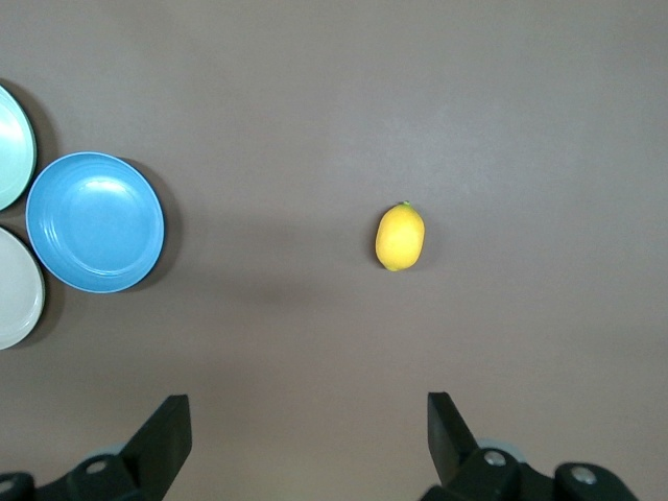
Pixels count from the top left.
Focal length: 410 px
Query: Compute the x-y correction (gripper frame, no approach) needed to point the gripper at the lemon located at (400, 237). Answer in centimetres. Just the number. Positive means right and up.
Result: (+9.6, +3.7)
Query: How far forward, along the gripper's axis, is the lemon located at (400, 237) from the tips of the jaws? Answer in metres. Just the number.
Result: 0.360
